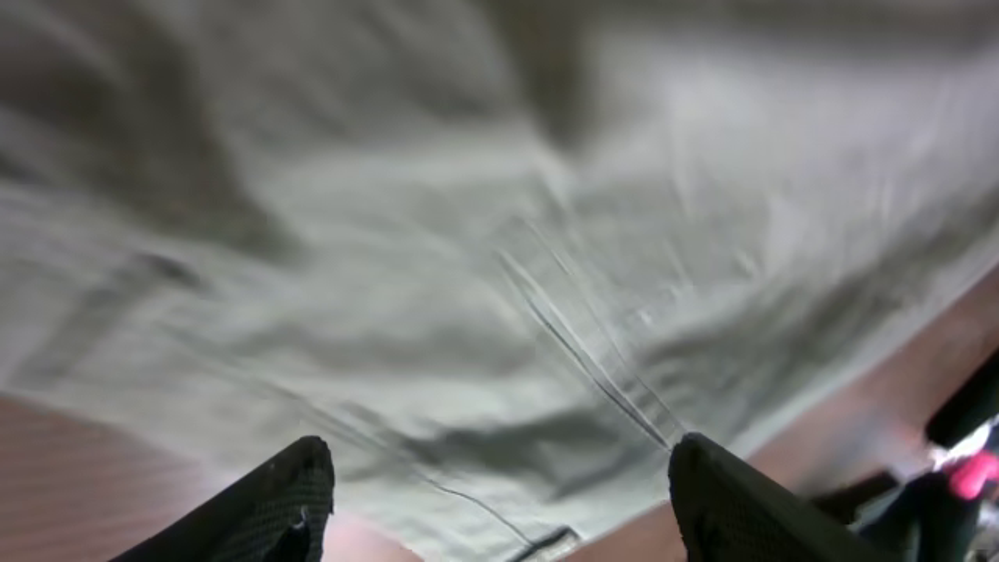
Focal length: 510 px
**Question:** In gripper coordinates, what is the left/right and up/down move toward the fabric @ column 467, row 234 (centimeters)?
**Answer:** 1.0 left and 2.0 up

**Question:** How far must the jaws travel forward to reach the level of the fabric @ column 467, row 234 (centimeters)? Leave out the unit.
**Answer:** 6.6

